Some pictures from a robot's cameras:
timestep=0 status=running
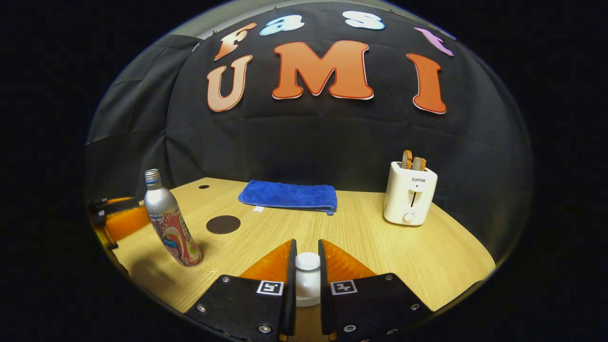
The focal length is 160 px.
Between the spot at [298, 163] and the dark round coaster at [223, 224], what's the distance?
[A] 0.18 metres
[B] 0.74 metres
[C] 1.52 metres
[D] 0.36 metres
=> [D]
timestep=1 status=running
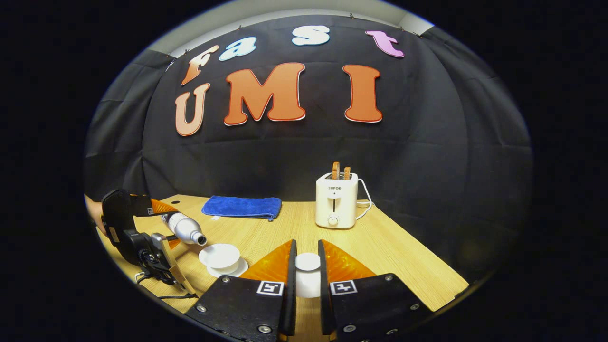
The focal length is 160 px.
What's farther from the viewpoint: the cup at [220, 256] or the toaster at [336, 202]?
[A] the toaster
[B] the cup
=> [A]
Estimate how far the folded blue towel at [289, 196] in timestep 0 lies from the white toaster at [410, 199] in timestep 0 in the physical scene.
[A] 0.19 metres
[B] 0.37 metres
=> [B]
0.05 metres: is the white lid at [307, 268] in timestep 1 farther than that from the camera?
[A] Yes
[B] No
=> [A]
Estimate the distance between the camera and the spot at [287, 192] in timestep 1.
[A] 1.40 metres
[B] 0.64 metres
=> [B]
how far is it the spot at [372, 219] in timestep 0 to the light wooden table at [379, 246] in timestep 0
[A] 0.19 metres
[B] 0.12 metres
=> [B]
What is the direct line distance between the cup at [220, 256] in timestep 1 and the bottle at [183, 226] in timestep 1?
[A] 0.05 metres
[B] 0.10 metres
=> [B]
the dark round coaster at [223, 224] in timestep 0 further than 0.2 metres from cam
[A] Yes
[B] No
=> [A]
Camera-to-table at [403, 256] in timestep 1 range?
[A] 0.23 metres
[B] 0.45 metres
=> [A]
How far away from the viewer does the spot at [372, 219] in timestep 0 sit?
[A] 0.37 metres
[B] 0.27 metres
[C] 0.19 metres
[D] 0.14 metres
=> [A]
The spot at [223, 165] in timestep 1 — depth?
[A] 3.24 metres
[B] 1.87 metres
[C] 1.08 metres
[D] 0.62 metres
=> [D]
